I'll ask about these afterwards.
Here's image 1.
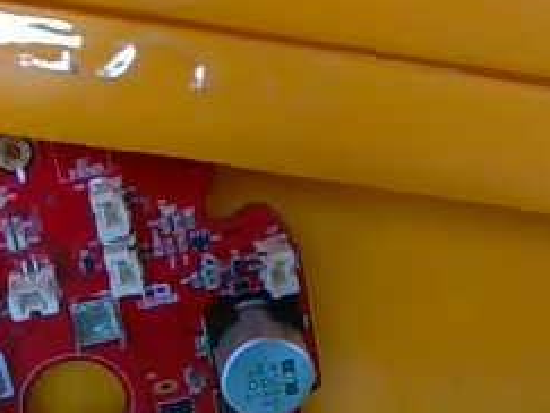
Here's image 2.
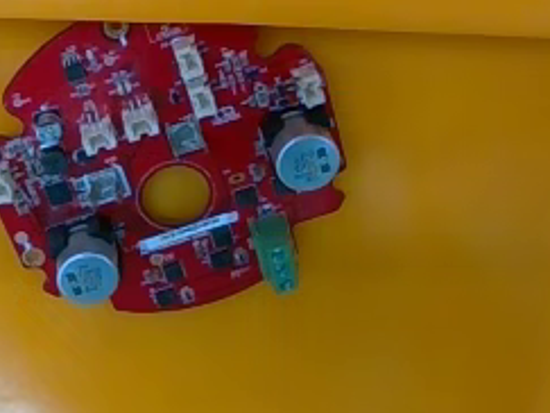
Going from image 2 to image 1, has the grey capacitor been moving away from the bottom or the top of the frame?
The top.
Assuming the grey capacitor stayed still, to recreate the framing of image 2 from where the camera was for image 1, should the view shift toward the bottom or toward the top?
Toward the bottom.
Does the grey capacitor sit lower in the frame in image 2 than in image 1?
No.
